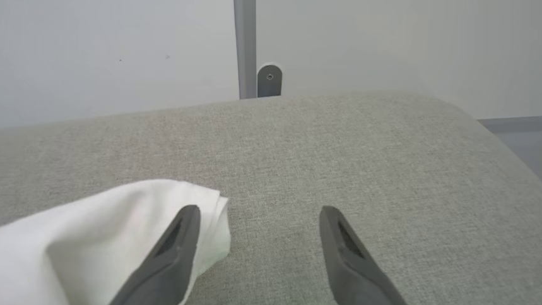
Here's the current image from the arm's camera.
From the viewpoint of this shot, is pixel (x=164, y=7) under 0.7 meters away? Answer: yes
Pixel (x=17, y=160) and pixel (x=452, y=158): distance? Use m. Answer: about 0.317 meters
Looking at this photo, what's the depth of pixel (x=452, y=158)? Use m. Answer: about 0.228 meters
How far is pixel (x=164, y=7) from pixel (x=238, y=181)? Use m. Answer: about 0.289 meters
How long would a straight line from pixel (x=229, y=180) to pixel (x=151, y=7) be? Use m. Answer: about 0.289 meters
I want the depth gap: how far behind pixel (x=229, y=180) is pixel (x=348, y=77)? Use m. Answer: about 0.322 meters
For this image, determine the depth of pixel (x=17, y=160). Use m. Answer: about 0.220 meters
